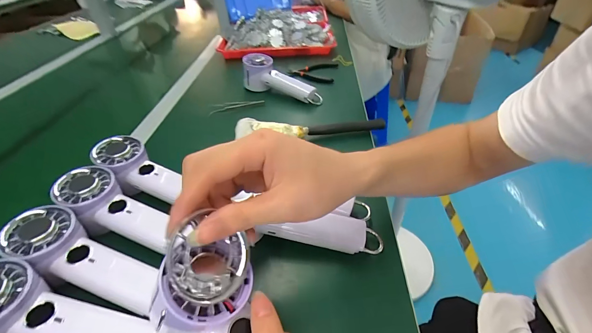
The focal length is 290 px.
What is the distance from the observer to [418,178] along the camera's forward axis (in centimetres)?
30.4

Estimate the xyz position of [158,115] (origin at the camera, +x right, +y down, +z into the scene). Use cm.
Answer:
(-34.0, -12.7, 72.4)

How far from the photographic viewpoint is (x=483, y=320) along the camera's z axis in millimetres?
355

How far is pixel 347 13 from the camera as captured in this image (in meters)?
1.206

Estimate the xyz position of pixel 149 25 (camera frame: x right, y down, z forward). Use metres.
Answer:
(-1.018, -0.982, 2.041)

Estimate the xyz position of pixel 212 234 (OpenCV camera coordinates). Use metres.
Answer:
(-0.052, 0.042, 0.183)

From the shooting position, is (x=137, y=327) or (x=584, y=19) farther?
(x=584, y=19)

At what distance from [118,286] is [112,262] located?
0.027 metres

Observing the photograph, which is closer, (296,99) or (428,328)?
(428,328)

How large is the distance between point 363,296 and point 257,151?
12.51 inches

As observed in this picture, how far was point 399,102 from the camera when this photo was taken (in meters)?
2.335

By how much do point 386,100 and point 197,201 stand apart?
1.555 meters

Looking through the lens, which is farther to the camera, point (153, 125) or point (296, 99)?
point (153, 125)

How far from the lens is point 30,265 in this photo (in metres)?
0.270

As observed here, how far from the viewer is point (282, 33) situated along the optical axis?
82.2 centimetres

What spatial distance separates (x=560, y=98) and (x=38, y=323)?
1.567ft

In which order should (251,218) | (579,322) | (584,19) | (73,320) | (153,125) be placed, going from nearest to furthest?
(251,218) → (73,320) → (579,322) → (153,125) → (584,19)

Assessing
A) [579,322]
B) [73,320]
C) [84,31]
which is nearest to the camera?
[73,320]

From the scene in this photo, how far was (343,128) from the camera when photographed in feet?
1.653

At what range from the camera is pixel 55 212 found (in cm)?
30.6

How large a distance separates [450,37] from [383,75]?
0.922 metres

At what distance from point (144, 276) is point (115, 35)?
1.095 m

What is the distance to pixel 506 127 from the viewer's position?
0.287 meters
